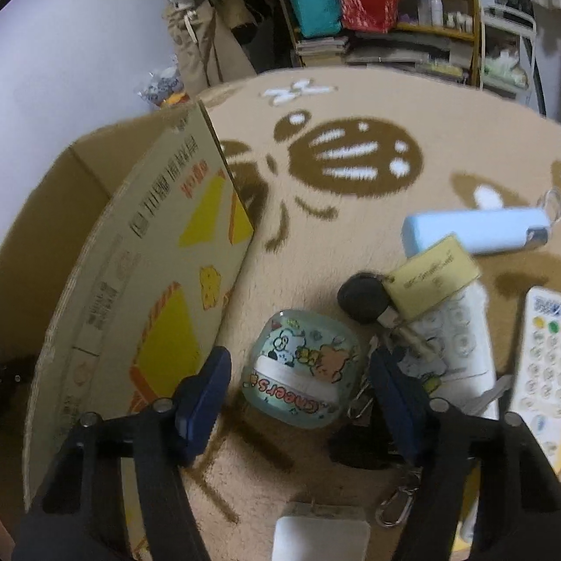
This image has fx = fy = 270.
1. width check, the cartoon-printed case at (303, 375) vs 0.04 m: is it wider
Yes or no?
Yes.
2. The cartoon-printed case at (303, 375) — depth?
0.116 m.
